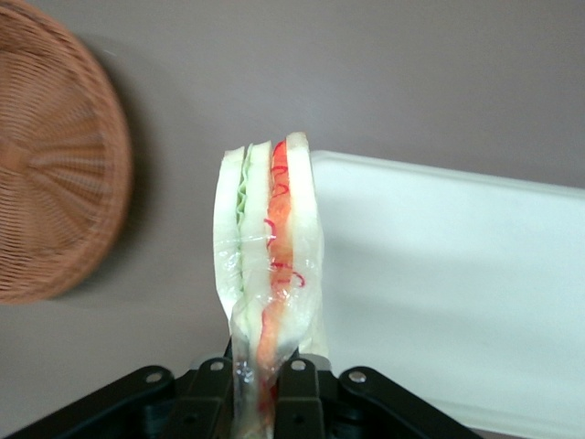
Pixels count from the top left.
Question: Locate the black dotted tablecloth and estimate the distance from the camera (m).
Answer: I can't spot any black dotted tablecloth.

Question: Could you estimate how far the sandwich is from the camera?
Answer: 0.140 m, roughly.

Question: Tell me the distance from the viewpoint to the tray at <457, 294>.
Answer: I'd estimate 0.372 m.

Question: Quick one: depth of the point at <495, 422>?
Answer: 0.388 m.

Question: Estimate the distance from the camera to the point at <261, 46>.
Answer: It's roughly 0.355 m from the lens.

Question: From the basket at <55, 182>, how far is the point at <353, 234>?
Answer: Around 0.321 m, point to point.

